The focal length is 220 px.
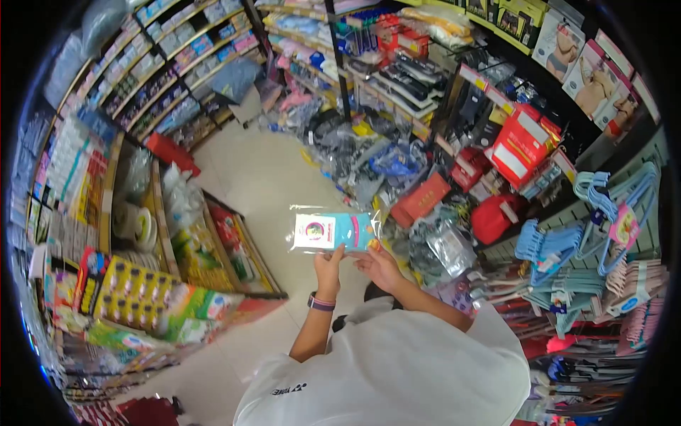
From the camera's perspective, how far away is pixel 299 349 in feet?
1.352

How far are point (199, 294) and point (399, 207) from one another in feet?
3.386

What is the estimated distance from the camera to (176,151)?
1.873m

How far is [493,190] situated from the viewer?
689mm

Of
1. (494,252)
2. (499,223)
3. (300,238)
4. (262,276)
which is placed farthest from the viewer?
(262,276)

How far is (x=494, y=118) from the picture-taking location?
513mm

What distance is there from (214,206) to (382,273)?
1301mm

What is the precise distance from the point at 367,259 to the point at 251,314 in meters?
0.993

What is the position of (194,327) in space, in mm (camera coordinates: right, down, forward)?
(-532, 405, 581)

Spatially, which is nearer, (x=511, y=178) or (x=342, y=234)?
(x=342, y=234)

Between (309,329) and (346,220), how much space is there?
265 mm

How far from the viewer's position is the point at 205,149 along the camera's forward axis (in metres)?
2.096

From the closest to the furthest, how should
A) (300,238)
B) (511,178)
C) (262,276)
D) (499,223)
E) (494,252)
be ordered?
(300,238) < (511,178) < (499,223) < (494,252) < (262,276)

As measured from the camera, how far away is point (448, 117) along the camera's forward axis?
0.802 m

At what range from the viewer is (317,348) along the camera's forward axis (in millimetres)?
422

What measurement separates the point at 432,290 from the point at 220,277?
1.216 metres

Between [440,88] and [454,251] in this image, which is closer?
[440,88]

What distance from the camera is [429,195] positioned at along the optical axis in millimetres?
1043

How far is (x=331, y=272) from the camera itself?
0.457 m

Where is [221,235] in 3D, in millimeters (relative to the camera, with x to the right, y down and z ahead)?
(-824, 136, 1333)

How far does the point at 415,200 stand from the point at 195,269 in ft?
3.610

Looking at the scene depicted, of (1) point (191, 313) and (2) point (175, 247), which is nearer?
(1) point (191, 313)

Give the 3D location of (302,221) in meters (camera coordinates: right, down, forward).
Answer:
(-0.090, 0.013, 0.494)
